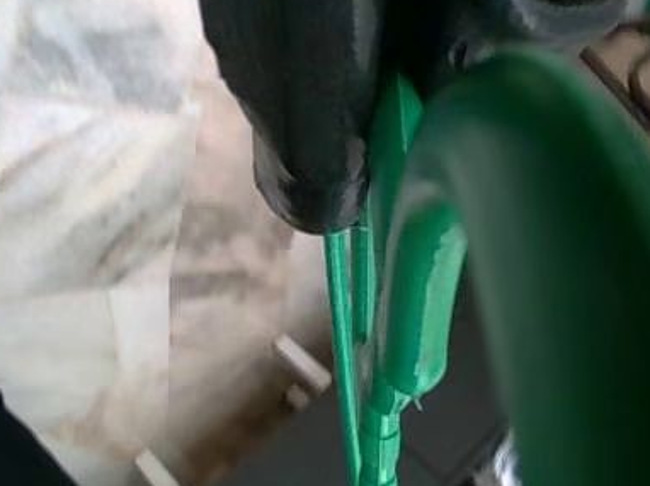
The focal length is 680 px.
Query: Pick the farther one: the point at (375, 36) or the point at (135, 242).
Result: The point at (135, 242)
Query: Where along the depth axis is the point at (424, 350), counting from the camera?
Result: 0.071m
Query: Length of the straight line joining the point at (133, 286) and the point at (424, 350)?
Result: 1.222m
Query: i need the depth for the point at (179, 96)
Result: 1.074m
